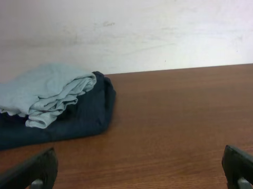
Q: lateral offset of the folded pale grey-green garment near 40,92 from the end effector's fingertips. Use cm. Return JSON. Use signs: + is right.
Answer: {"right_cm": -19.8}
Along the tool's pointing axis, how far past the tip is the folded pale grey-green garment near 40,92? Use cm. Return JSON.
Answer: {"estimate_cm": 23.2}
